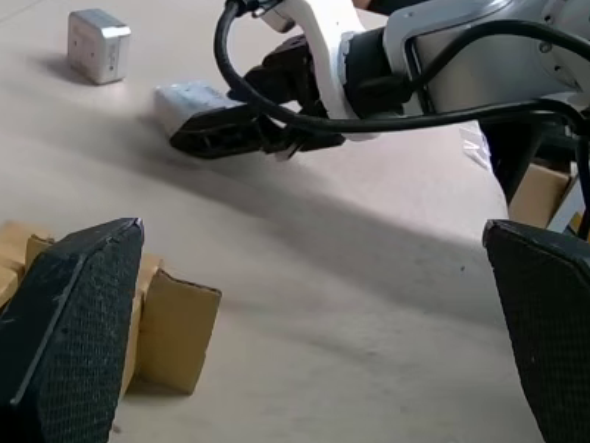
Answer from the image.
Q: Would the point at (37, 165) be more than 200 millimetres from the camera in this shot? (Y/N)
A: Y.
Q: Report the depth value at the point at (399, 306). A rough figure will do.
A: 284 millimetres.
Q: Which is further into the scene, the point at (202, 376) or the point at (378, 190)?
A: The point at (378, 190).
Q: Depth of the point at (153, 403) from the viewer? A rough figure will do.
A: 208 millimetres.
